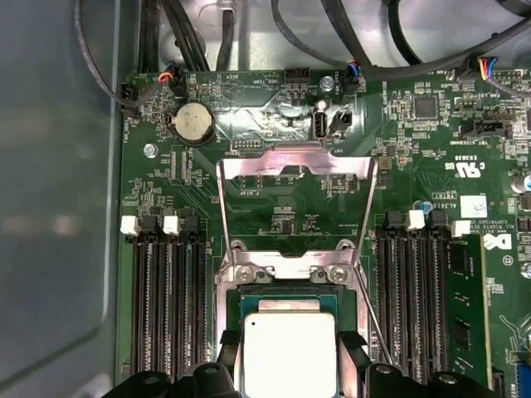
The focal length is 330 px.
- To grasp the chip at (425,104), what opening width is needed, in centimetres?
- Approx. 1.2 centimetres
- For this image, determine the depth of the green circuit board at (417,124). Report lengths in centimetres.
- Approx. 17.2 centimetres
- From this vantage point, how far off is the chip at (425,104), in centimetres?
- Approx. 17.3 centimetres
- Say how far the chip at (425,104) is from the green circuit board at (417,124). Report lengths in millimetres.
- Approx. 12 millimetres
